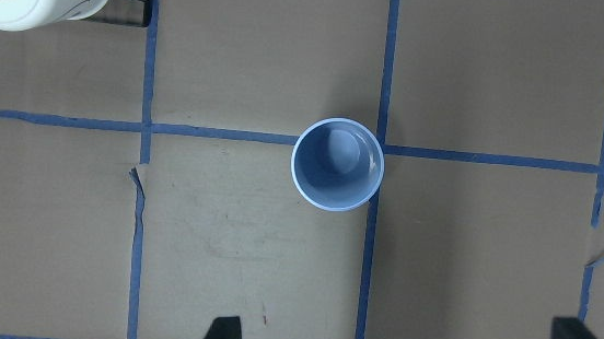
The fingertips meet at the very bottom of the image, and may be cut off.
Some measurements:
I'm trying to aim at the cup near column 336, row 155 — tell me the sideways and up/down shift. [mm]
Left 33 mm, up 6 mm.
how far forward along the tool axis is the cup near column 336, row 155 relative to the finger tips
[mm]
375 mm.
